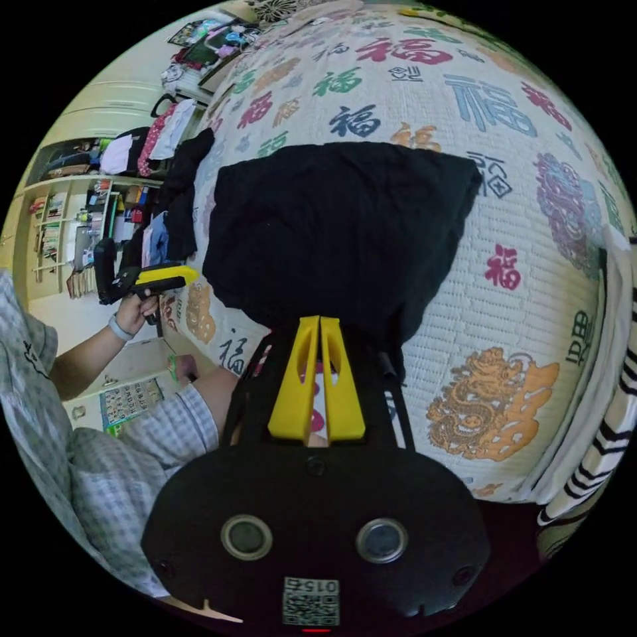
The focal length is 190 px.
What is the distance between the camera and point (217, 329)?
466 mm, roughly.
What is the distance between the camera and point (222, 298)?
387 mm, roughly.
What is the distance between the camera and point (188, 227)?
456 mm, roughly.
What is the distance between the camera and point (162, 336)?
2442 mm, roughly.
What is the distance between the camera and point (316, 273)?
265 mm, roughly.
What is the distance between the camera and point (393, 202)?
191 mm, roughly.
